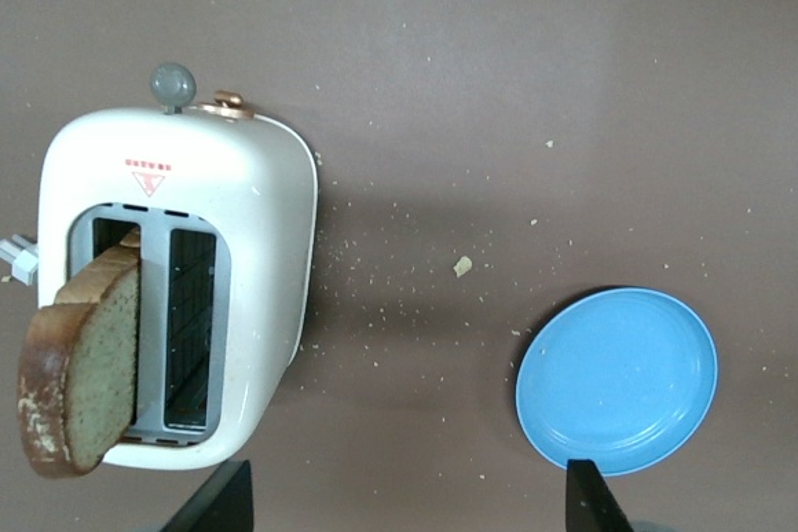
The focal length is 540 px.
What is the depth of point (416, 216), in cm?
46.9
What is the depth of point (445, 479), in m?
0.543
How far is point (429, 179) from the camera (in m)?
0.461
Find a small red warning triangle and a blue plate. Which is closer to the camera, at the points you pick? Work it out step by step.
Small red warning triangle: at (147, 183), depth ≈ 28.7 cm
Blue plate: at (615, 378), depth ≈ 52.4 cm
Compare the depths: 28.7 < 52.4
Closer: small red warning triangle
